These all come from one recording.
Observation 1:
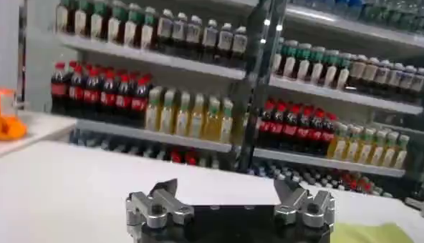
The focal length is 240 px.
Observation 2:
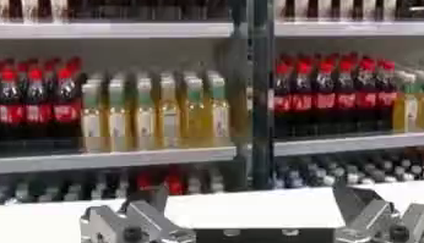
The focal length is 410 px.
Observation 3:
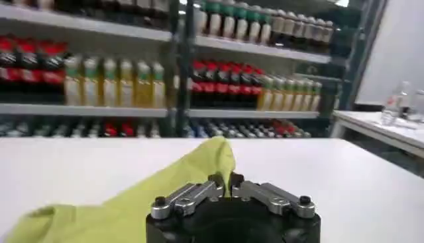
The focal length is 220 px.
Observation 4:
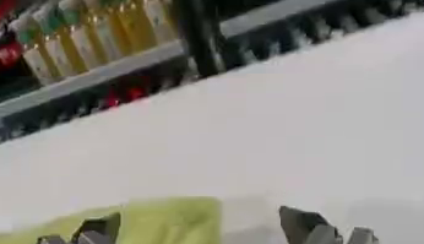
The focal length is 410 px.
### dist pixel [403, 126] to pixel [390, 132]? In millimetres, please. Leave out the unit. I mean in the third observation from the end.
55

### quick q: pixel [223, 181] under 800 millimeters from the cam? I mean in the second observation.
no

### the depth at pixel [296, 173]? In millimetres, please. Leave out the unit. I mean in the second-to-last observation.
515

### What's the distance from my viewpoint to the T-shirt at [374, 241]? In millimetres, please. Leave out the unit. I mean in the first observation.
437

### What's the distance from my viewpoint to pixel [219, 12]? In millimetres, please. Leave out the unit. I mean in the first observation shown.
1297

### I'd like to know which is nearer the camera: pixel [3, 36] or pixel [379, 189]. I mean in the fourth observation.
pixel [379, 189]

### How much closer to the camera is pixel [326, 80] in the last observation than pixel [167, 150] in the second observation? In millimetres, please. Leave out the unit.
711

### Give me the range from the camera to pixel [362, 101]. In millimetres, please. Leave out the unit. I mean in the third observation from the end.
1253

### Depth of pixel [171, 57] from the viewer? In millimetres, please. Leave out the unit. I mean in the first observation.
1082

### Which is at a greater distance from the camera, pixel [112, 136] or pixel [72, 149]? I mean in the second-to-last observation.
pixel [112, 136]

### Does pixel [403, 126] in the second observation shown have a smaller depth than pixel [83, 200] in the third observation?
no

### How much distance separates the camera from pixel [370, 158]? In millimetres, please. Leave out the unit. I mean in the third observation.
672

